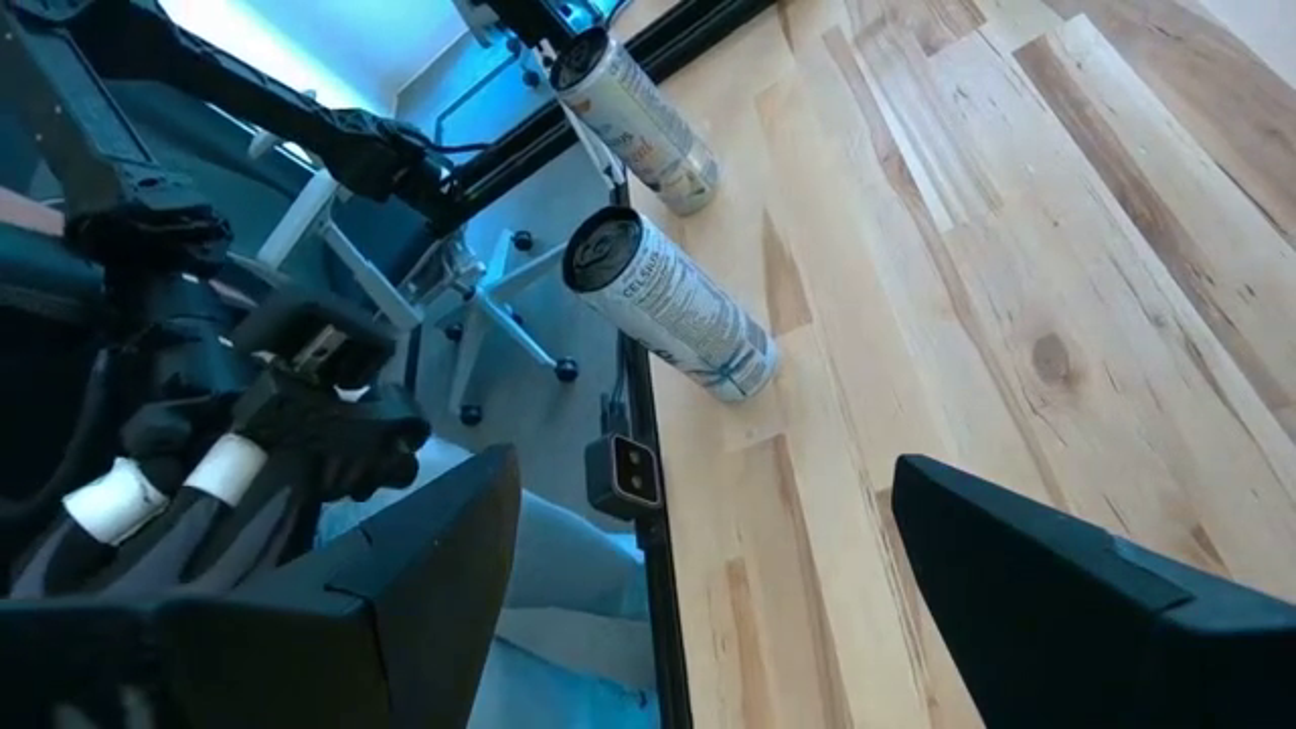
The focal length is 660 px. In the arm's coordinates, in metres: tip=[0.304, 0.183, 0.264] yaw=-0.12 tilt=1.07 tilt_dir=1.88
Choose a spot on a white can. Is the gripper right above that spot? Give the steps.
White can: pixel (632, 274)
Going straight down, the gripper lands at: (1052, 669)
Gap right in the picture ≈ -0.118 m
Gap up in the picture ≈ 0.182 m
Picture right, in the arm's axes = (cos(yaw), sin(yaw)) = (cos(-0.12), sin(-0.12)) = (0.993, -0.120)
Picture up, in the arm's axes = (-sin(yaw), cos(yaw)) = (0.120, 0.993)
Move = gap right × picture right + gap up × picture up = -0.118 × (0.993, -0.120) + 0.182 × (0.120, 0.993) = (-0.095, 0.195) m
New position = tip + move = (0.304, 0.183) + (-0.095, 0.195) = (0.209, 0.378) m
Distance to move = √((-0.095)² + 0.195²) = 0.217 m
Lined up (within 0.02 m)? 0.217 ≥ 0.02, so no
